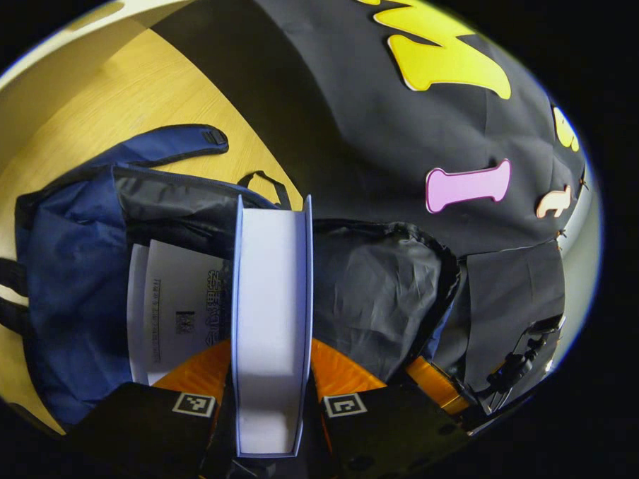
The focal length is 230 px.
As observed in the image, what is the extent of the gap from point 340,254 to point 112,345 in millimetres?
223

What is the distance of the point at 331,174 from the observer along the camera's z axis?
0.55m

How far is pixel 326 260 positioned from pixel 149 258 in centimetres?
15.5

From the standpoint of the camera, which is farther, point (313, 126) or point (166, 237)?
point (313, 126)

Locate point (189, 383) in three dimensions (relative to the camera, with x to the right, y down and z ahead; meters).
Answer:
(-0.055, 0.075, 0.068)

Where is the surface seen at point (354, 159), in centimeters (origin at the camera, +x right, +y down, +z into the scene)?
(8.7, -20.7, 48.4)

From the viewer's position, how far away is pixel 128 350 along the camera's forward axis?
0.389 feet

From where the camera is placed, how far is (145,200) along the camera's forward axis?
0.14 m

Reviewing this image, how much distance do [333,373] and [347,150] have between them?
0.47 m

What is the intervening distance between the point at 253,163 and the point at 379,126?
272mm

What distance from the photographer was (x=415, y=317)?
0.19 metres

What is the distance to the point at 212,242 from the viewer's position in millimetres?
232

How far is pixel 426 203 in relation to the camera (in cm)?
57.5

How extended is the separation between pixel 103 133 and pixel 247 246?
220mm

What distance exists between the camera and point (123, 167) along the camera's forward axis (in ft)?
0.40

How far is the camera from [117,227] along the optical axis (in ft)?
0.41

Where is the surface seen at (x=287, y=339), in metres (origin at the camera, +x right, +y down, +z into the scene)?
(-0.014, 0.058, 0.103)

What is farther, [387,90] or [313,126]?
[313,126]

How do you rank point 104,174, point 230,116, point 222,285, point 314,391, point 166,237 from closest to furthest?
point 314,391 < point 104,174 < point 166,237 < point 222,285 < point 230,116

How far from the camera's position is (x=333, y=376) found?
3.67 inches

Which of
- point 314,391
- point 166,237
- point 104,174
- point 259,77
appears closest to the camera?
point 314,391

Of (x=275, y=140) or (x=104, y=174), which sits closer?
(x=104, y=174)

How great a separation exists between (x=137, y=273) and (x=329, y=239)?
176 mm
